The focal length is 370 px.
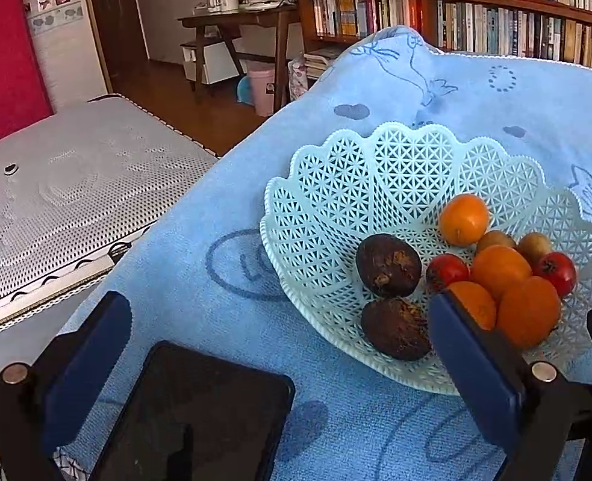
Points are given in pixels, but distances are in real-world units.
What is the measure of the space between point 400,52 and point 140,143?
120.8 cm

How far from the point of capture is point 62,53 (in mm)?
2544

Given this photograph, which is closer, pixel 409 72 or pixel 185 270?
pixel 185 270

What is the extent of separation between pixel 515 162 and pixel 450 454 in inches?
8.25

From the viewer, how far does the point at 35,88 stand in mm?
2282

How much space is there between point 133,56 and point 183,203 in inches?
214.70

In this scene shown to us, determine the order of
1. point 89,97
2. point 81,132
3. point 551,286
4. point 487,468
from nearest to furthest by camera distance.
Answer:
point 487,468, point 551,286, point 81,132, point 89,97

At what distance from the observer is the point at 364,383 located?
0.18 meters

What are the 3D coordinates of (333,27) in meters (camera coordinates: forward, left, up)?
(1.741, -0.214, 1.125)

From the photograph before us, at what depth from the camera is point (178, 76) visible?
3606 mm

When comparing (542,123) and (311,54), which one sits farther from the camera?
(311,54)

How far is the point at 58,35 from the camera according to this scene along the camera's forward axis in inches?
96.21

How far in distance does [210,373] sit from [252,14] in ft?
6.79

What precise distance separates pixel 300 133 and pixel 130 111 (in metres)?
1.73

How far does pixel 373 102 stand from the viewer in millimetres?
334

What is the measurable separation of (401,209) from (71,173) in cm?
130.9

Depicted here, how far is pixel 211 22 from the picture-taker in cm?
216.4

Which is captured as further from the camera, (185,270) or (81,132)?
(81,132)

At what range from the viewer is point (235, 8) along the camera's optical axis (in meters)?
2.10

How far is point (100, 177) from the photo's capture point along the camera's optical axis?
113.8cm

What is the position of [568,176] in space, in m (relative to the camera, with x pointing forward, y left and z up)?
(0.289, -0.270, 0.053)

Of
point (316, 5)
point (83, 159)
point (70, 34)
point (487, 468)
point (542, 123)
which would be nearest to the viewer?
point (487, 468)

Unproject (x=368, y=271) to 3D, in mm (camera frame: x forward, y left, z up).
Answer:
(207, -41, -18)
